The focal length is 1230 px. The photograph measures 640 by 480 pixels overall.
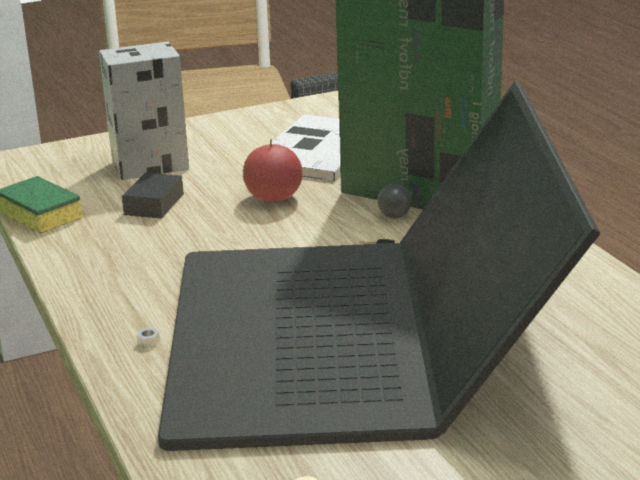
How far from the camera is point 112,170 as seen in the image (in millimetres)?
1590

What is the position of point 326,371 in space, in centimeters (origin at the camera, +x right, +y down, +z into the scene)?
(0.6, 11.9, 111.8)

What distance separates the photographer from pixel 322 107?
1.774m

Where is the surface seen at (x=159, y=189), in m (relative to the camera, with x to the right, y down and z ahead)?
(-0.190, -0.060, 1.465)

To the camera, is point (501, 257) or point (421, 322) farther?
point (421, 322)

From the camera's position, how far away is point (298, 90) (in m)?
3.381

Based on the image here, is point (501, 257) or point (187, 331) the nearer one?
point (501, 257)

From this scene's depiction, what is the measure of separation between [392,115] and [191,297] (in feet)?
1.109

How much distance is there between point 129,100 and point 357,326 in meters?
0.498

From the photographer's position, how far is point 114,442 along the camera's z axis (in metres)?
1.052

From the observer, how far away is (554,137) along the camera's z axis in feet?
12.849

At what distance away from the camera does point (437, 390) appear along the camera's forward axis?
1069 mm

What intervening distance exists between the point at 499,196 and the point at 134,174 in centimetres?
57.3

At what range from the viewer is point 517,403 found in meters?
1.085

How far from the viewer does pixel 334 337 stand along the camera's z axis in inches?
46.17

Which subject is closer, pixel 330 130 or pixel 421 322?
pixel 421 322

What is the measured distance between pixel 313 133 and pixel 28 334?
1371 mm
